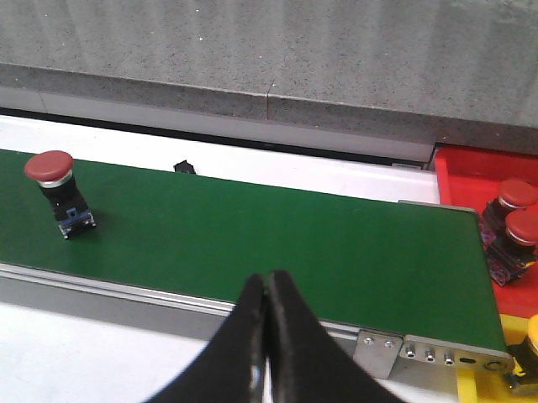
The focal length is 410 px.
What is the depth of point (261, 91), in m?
0.526
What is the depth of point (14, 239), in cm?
38.2
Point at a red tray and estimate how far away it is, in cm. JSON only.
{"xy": [469, 172], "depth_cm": 53.6}
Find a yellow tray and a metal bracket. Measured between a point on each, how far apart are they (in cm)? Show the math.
Yellow tray: pixel (477, 386), depth ≈ 34.4 cm
Metal bracket: pixel (378, 348), depth ≈ 32.2 cm
Offset in the image plane ≈ 9.5 cm
Depth offset = 34.4 - 32.2 = 2.2 cm
Distance = sqrt(offset in the image plane^2 + depth offset^2) = sqrt(9.5^2 + 2.2^2) = 9.8 cm
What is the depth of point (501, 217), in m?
0.430
